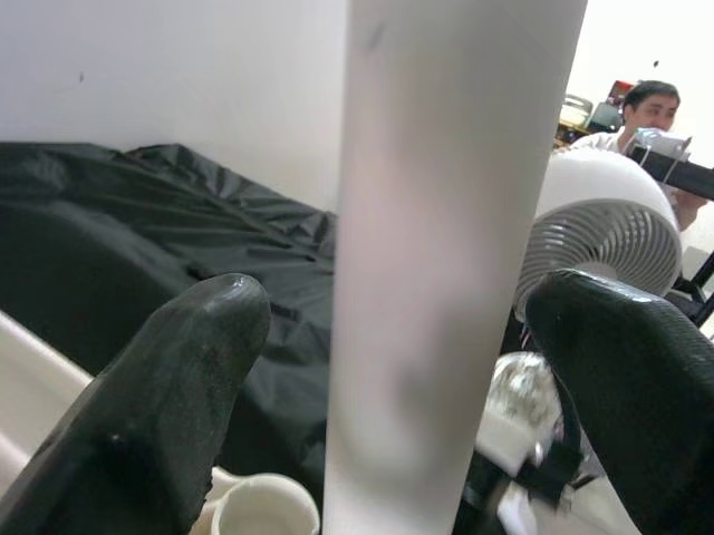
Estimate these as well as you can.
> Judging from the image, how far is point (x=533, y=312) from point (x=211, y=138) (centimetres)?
83.0 centimetres
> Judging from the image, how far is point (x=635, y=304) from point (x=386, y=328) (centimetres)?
4.5 centimetres
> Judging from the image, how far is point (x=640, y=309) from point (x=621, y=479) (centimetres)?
2.8 centimetres
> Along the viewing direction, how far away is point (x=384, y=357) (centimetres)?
9.5 centimetres
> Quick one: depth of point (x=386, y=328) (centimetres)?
9.3 centimetres
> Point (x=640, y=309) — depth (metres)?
0.075 metres
